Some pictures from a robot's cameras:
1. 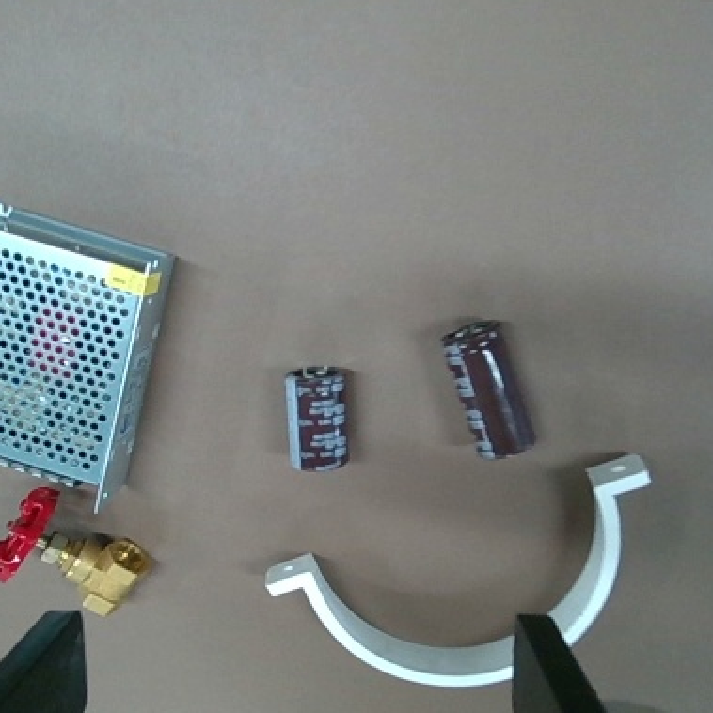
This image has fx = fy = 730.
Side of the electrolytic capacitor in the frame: right.
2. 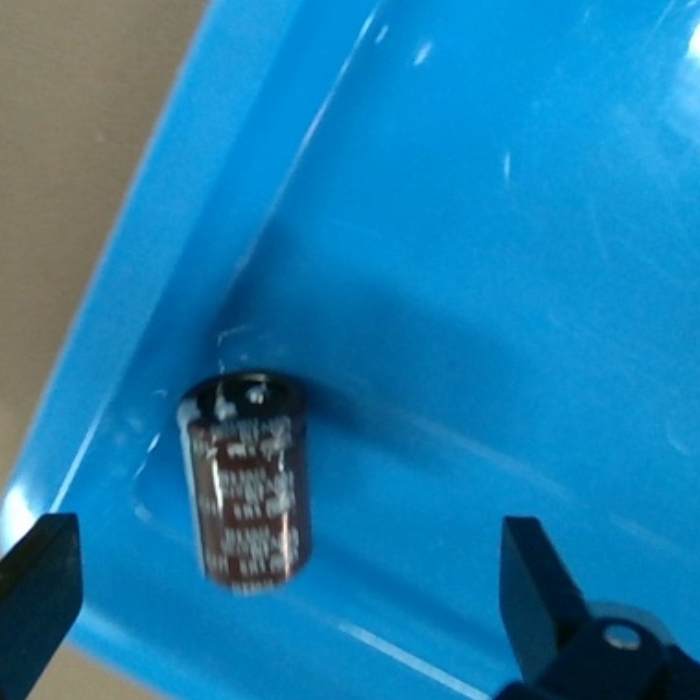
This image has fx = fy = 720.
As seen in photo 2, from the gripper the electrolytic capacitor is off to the left.
